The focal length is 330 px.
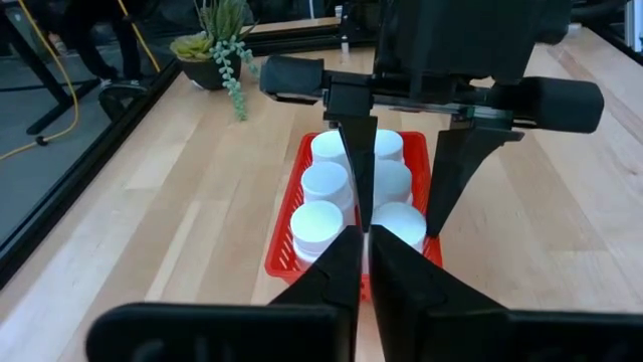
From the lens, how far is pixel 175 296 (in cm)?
27.5

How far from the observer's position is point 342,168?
24.5 centimetres

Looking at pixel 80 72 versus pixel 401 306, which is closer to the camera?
pixel 401 306

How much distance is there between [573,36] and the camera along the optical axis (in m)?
0.516

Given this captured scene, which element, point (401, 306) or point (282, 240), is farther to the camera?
point (282, 240)

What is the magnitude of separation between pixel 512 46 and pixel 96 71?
3019 mm

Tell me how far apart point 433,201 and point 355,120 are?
0.078 metres

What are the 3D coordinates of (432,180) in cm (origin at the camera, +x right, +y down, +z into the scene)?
(7.3, -0.3, 22.0)

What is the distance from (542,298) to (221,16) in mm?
524

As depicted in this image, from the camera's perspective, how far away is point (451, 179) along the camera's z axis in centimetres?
20.8

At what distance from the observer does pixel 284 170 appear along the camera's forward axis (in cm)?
37.1

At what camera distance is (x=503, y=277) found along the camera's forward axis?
25.5cm

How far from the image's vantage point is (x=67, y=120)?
227.2cm

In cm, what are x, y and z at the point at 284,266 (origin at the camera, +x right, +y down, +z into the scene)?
(-2.8, 5.7, 22.6)

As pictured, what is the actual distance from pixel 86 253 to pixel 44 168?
2.113 m

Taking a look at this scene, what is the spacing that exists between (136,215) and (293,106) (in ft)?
0.810

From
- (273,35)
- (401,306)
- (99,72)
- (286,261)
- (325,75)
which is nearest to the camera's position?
(401,306)

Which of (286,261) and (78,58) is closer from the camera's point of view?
(286,261)

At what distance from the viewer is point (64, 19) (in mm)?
2037

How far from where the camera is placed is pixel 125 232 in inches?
13.08

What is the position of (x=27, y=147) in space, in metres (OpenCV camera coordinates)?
(-1.911, -0.238, 2.071)

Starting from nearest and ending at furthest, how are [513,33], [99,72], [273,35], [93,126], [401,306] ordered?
[401,306] → [513,33] → [273,35] → [93,126] → [99,72]

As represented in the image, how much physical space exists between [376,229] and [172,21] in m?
2.901
